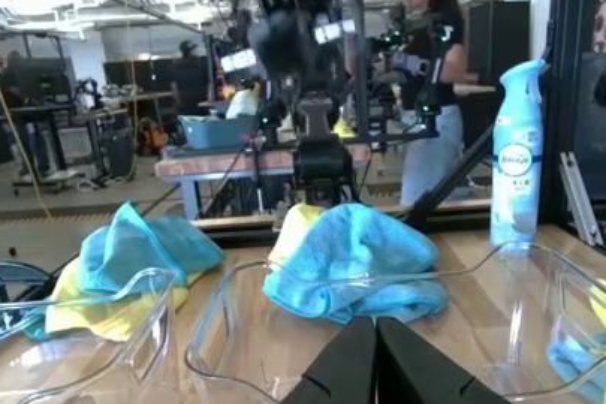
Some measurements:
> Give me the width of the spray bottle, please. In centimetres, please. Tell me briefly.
Somewhere near 5.6cm.
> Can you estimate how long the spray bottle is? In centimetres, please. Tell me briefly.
Around 22.1cm, longest side.
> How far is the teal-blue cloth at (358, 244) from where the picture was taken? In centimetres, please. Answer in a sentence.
It's 57.0cm away.
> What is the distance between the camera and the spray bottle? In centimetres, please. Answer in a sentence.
Its depth is about 59.7cm.
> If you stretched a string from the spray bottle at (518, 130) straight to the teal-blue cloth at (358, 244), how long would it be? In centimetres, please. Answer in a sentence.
It's about 24.6cm.
